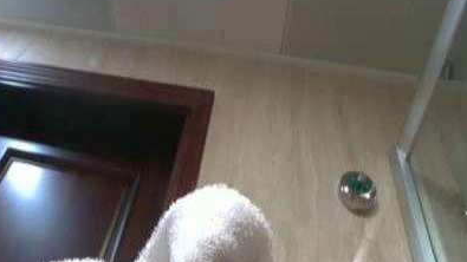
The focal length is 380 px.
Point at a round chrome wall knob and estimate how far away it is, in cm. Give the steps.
Position in the image: (357, 190)
Edge pixels: (338, 192), (376, 192)
Size in the image = 376 - 338 = 38 px
True size ≈ 9.2 cm
Distance from the camera = focal length * true size / size in the image = 380 * 9.2 / 38 = 92.0 cm
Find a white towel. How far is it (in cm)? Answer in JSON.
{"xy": [209, 241], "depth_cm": 20.7}
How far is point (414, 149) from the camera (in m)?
1.010
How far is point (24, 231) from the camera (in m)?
1.035
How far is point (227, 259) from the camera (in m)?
0.209
